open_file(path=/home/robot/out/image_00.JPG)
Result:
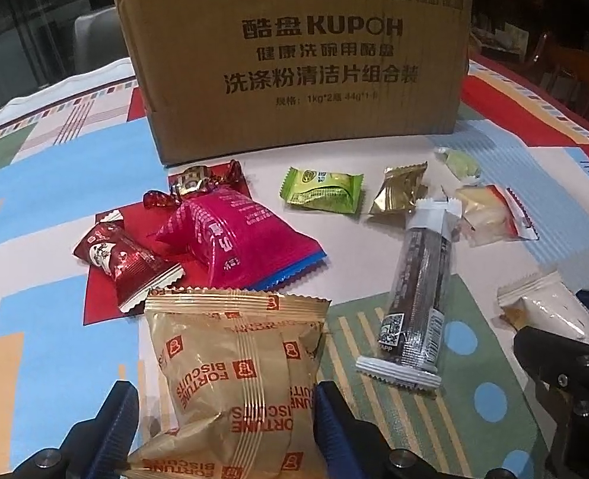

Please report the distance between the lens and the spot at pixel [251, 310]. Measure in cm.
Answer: roughly 12.1 cm
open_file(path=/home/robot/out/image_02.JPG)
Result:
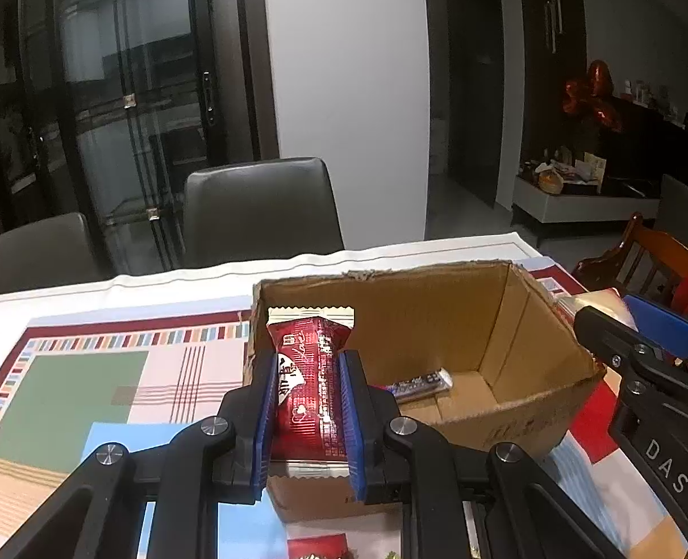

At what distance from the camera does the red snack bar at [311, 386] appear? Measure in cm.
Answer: roughly 10.6 cm
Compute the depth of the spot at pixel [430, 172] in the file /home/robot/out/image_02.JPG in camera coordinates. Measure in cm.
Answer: roughly 341.8 cm
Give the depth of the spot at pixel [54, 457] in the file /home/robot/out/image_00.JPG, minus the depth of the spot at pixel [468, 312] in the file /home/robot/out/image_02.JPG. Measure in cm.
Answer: -26.2 cm
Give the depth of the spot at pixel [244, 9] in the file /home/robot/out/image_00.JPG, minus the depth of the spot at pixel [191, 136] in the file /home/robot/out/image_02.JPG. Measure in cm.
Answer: -103.4 cm
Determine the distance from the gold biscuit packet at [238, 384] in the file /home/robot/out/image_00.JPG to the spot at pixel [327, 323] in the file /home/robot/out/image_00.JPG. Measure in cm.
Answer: roughly 6.4 cm
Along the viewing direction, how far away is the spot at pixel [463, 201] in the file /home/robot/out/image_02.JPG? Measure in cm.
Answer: roughly 285.2 cm
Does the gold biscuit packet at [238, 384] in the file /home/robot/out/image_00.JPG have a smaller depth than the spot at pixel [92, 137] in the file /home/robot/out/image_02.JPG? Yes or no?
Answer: yes
